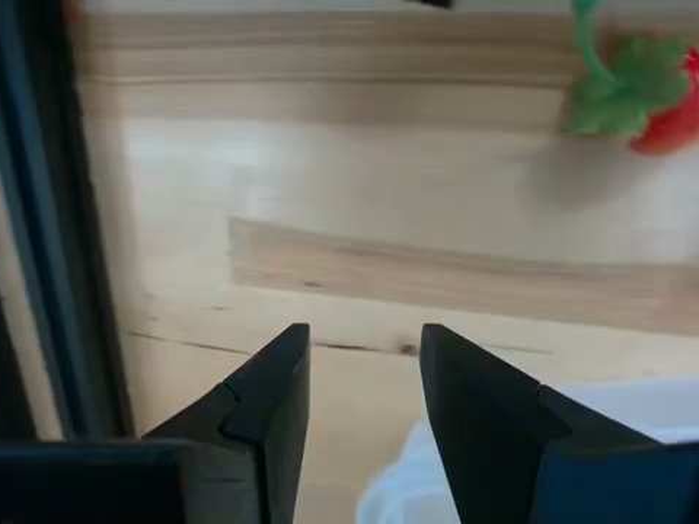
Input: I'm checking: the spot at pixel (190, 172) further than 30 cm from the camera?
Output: No
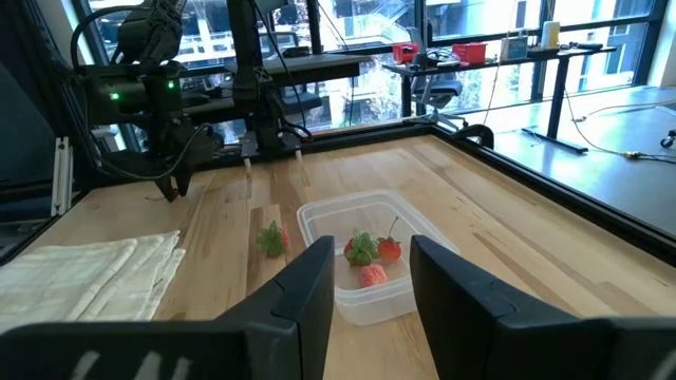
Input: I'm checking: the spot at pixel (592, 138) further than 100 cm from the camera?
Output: Yes
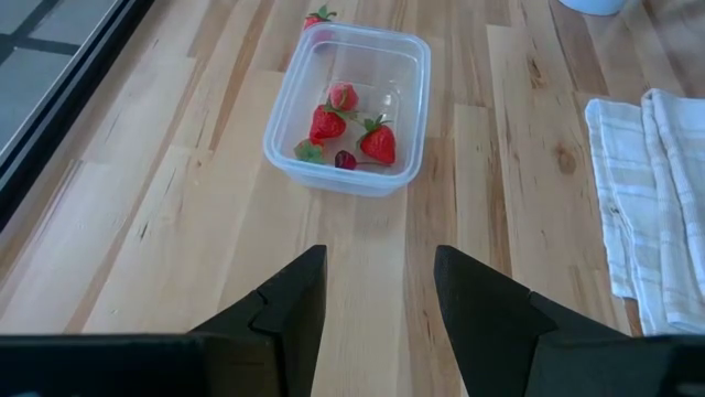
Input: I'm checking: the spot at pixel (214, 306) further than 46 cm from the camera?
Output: No
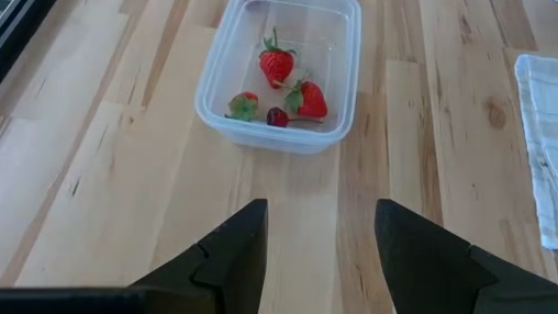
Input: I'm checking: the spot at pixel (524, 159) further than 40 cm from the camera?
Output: No
